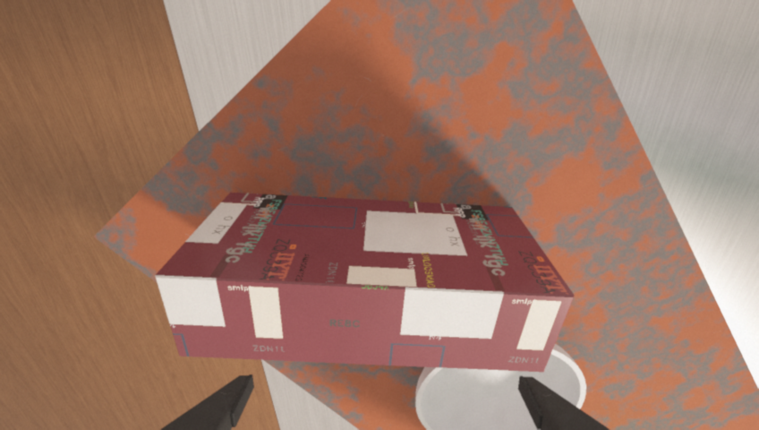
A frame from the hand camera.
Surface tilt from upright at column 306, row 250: 0 degrees
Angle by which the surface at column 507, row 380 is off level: 0 degrees
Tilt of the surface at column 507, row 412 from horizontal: 41 degrees
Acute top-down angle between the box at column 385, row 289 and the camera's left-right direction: 3 degrees
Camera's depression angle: 62 degrees
